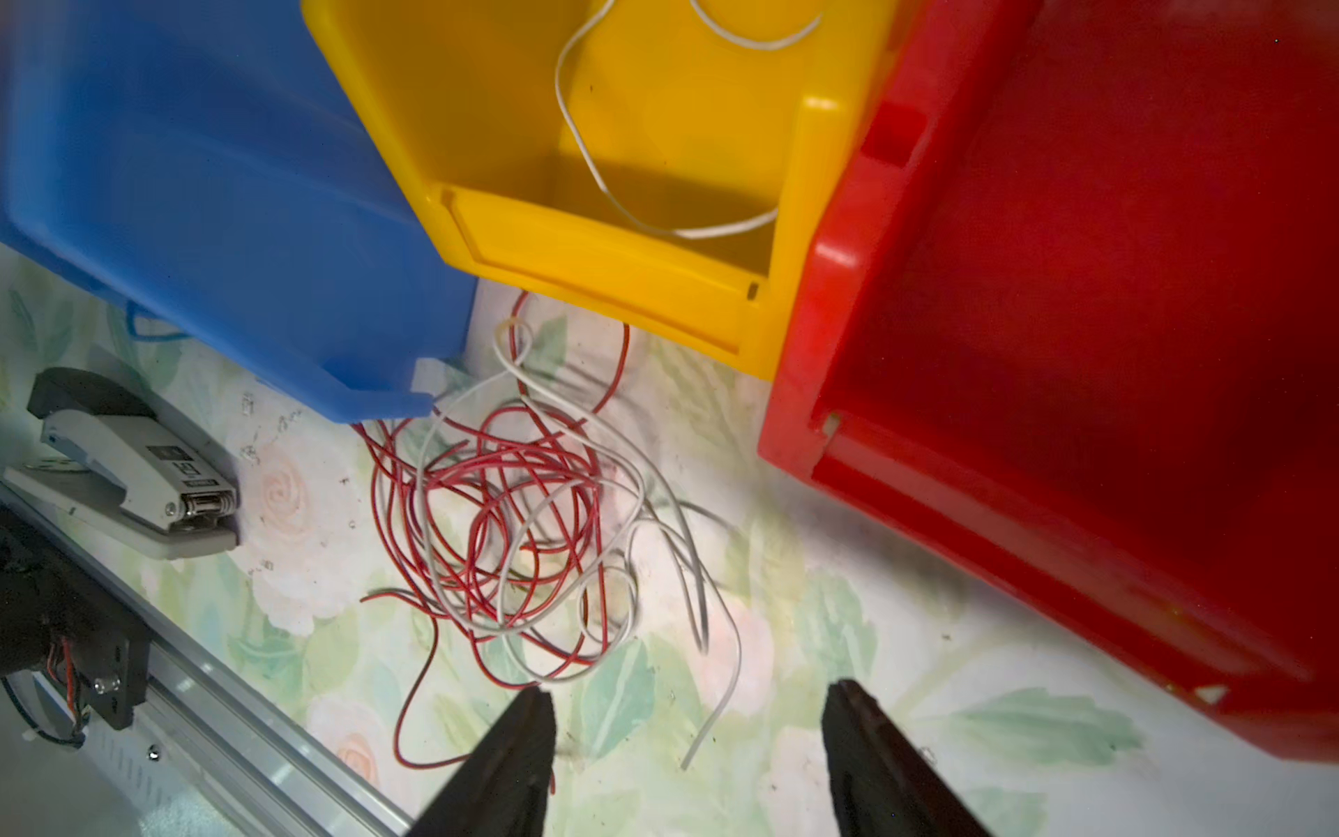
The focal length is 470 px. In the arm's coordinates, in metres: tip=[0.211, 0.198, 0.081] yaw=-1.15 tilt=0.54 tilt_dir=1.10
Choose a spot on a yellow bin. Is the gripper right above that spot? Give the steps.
Yellow bin: pixel (718, 129)
Spot straight below the gripper: (749, 586)
Offset right in the image ≈ -0.009 m
Offset up in the image ≈ 0.138 m
Image right, in the arm's axes = (cos(yaw), sin(yaw)) = (cos(-1.15), sin(-1.15)) = (0.408, -0.913)
Image up, in the arm's axes = (-sin(yaw), cos(yaw)) = (0.913, 0.408)
Move = offset right × image right + offset up × image up = -0.009 × (0.408, -0.913) + 0.138 × (0.913, 0.408) = (0.122, 0.065) m
New position = tip + move = (0.211, 0.198) + (0.122, 0.065) = (0.333, 0.263) m
Distance to move = √(0.122² + 0.065²) = 0.138 m
Lined up (within 0.02 m)? 0.138 ≥ 0.02, so no
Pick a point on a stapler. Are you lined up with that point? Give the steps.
Stapler: pixel (132, 480)
Spot straight below the gripper: (749, 586)
Offset right in the image ≈ -0.306 m
Offset up in the image ≈ 0.021 m
Image right, in the arm's axes = (cos(yaw), sin(yaw)) = (cos(-1.15), sin(-1.15)) = (0.408, -0.913)
Image up, in the arm's axes = (-sin(yaw), cos(yaw)) = (0.913, 0.408)
Move = offset right × image right + offset up × image up = -0.306 × (0.408, -0.913) + 0.021 × (0.913, 0.408) = (-0.106, 0.288) m
New position = tip + move = (0.211, 0.198) + (-0.106, 0.288) = (0.105, 0.486) m
Distance to move = √((-0.106)² + 0.288²) = 0.307 m
Lined up (within 0.02 m)? 0.307 ≥ 0.02, so no
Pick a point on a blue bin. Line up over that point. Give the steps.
Blue bin: pixel (197, 176)
Spot straight below the gripper: (749, 586)
Offset right in the image ≈ -0.094 m
Offset up in the image ≈ 0.099 m
Image right, in the arm's axes = (cos(yaw), sin(yaw)) = (cos(-1.15), sin(-1.15)) = (0.408, -0.913)
Image up, in the arm's axes = (-sin(yaw), cos(yaw)) = (0.913, 0.408)
Move = offset right × image right + offset up × image up = -0.094 × (0.408, -0.913) + 0.099 × (0.913, 0.408) = (0.052, 0.126) m
New position = tip + move = (0.211, 0.198) + (0.052, 0.126) = (0.263, 0.324) m
Distance to move = √(0.052² + 0.126²) = 0.136 m
Lined up already (within 0.02 m)? 0.136 ≥ 0.02, so no
